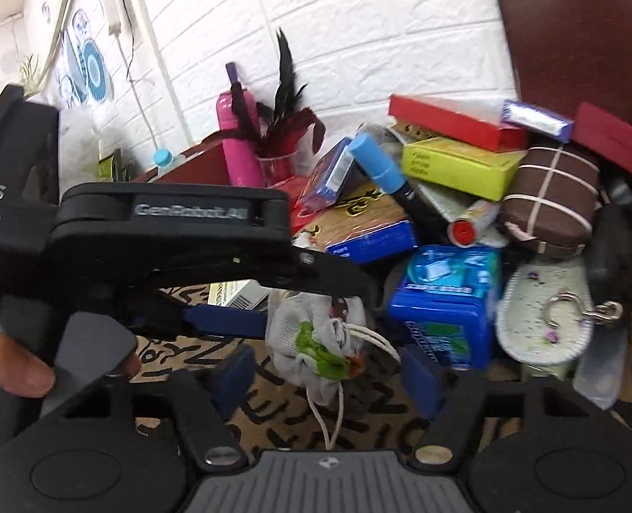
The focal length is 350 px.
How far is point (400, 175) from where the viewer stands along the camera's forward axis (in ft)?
0.745

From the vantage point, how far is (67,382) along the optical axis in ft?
0.367

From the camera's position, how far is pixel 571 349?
0.472 feet

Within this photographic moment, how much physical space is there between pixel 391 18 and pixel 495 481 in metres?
0.433

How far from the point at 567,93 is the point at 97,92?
123.3 cm

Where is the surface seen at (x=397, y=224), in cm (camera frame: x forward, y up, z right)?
(22.0, 2.0, 5.1)

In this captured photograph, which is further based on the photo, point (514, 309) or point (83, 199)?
point (514, 309)

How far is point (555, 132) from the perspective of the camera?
0.217m

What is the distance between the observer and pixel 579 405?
62 mm

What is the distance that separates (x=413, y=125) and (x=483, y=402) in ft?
0.816

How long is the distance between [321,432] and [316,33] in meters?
0.455

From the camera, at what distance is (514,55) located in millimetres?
272

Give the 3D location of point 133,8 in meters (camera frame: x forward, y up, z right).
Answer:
(0.586, 0.556, -0.413)

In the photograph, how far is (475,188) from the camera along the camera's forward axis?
19.6cm

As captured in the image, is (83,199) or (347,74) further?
(347,74)

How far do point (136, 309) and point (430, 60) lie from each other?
37.5 cm

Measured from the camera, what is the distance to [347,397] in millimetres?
208

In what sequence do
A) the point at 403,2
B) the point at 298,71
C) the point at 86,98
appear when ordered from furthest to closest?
the point at 86,98, the point at 298,71, the point at 403,2

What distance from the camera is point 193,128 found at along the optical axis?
705mm

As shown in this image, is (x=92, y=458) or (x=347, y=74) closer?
(x=92, y=458)

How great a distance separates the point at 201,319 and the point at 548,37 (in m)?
0.376

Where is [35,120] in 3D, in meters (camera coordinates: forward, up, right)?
(0.112, 0.059, -0.121)

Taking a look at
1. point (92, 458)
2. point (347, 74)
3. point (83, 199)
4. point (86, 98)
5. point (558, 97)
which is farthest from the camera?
point (86, 98)
